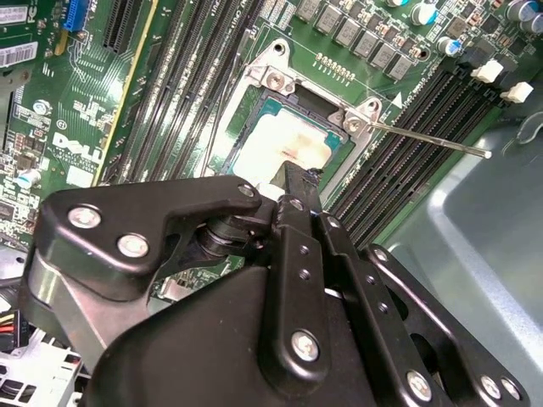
(1) the depth at the spot at pixel (277, 49) (m)? Return JSON.
Solution: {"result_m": 0.158}
(2) which one closer to camera, the spot at pixel (139, 176) or the spot at pixel (131, 24)? Return JSON.
Solution: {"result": "spot at pixel (131, 24)"}
(3) Estimate depth: the spot at pixel (322, 323). I need it in m. Return JSON.
Solution: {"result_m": 0.070}
(4) the camera and the spot at pixel (49, 309) less than 0.2 m apart? Return JSON.
Solution: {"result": true}
(5) For this image, determine the depth of the spot at pixel (91, 228). I need it in m. Return JSON.
Solution: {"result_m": 0.066}
(6) What's the camera's distance to the spot at pixel (377, 310) (m)? Return JSON.
Solution: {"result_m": 0.082}
(7) what's the real distance the spot at pixel (131, 24) to the spot at pixel (91, 228)
I need it in m. Return JSON.
Solution: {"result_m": 0.120}
